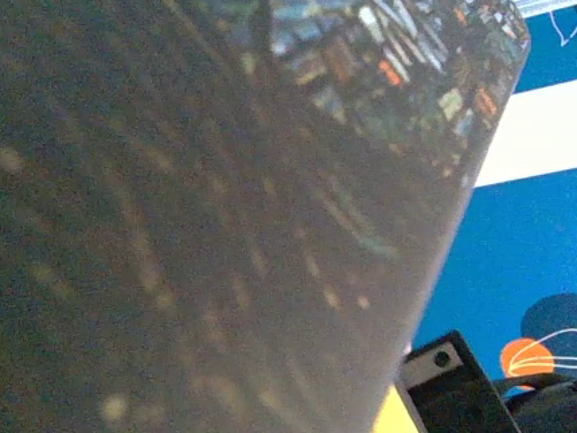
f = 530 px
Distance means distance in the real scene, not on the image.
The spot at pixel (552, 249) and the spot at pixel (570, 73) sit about 22.9 cm from each other.
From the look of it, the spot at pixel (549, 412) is 22.6 cm from the camera.
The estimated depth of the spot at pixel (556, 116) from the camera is 68.7 cm.
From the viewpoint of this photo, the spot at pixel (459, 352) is 19.0 cm away.
